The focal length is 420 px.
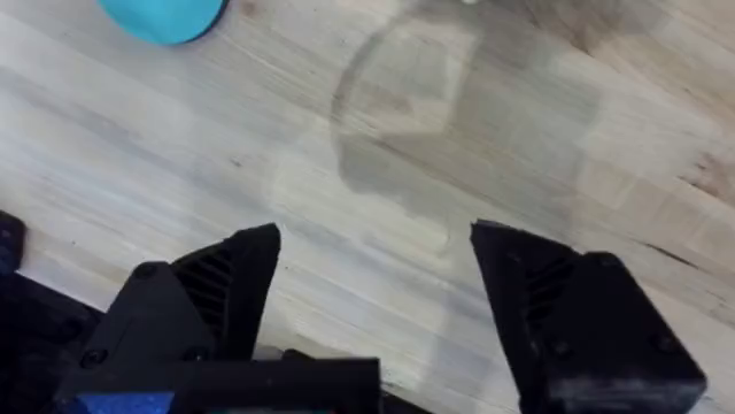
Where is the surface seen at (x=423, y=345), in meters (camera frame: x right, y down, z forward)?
(0.052, 0.149, 0.432)

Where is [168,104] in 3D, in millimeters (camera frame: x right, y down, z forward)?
(-177, -84, 364)

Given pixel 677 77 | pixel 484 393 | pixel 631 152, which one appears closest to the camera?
pixel 677 77

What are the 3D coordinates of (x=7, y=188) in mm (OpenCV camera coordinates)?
(-363, -13, 417)

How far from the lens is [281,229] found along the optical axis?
1.307 ft

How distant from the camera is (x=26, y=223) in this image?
0.431m

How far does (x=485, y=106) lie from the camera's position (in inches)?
13.14

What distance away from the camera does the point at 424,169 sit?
36.0cm

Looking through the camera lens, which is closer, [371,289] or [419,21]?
[419,21]

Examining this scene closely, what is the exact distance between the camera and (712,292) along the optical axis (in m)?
0.372

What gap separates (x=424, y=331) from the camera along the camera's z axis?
1.394 ft

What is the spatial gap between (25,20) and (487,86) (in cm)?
38.5

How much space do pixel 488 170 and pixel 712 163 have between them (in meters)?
0.172

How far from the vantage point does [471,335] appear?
1.376ft

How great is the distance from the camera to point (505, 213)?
1.202 feet

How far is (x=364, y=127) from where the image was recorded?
1.155 ft

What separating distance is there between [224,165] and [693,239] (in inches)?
16.21

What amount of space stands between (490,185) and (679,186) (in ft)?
0.489

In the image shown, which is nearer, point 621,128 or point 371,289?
point 621,128

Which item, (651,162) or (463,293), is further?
(463,293)

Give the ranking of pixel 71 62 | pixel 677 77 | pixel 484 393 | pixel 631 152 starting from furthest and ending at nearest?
pixel 484 393
pixel 71 62
pixel 631 152
pixel 677 77

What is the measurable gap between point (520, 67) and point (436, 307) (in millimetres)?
232
